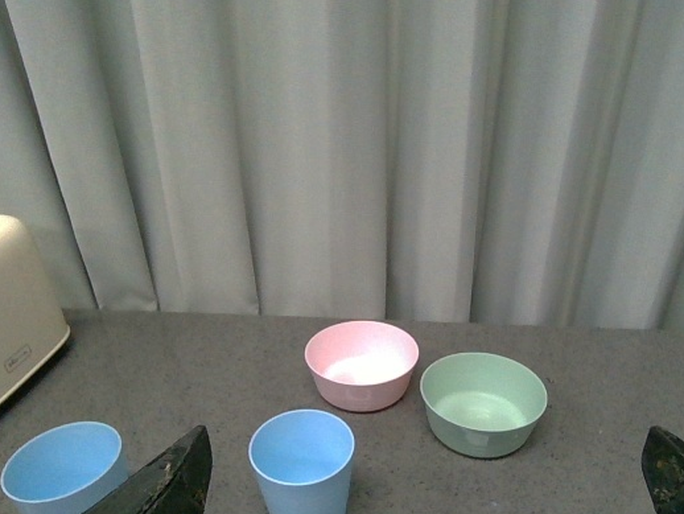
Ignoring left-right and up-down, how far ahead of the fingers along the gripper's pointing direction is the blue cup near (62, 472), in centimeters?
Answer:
approximately 20.7 centimeters
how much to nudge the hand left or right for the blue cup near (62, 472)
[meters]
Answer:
left 0.243 meters
